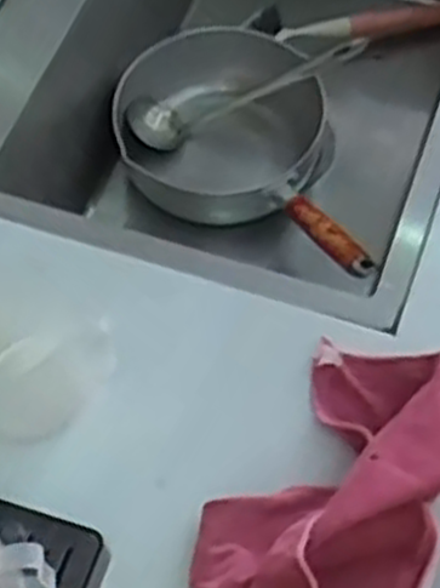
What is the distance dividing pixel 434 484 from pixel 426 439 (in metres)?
0.03

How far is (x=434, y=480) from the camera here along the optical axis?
60.9 centimetres

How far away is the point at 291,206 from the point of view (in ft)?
3.18

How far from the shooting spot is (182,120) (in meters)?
1.12

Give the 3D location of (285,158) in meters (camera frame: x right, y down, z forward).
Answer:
(0.078, -0.161, 1.143)

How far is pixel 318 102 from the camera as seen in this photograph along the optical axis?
42.97 inches

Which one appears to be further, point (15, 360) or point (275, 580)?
point (15, 360)

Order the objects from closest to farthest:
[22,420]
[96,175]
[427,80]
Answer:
[22,420] → [96,175] → [427,80]

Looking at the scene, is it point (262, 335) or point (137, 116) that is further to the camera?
point (137, 116)

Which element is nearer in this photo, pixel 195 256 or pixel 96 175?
pixel 195 256

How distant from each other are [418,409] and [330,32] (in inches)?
25.29

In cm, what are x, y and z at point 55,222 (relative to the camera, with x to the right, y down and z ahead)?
(-13.8, -6.0, 80.0)

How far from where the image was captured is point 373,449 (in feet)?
2.03

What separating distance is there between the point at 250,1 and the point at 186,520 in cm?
80.3

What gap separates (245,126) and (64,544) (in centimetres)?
62.8

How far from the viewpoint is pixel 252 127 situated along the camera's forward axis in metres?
1.12

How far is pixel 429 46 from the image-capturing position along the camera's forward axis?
113.6 centimetres

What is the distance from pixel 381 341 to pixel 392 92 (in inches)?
20.12

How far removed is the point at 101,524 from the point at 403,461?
0.759 feet

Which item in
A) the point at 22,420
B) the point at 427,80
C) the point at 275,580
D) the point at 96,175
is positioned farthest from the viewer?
the point at 427,80

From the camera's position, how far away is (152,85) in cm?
110.8

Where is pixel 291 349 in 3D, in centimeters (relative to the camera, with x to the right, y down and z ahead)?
(5.7, 4.4, 75.3)

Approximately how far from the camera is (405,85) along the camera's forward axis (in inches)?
45.49
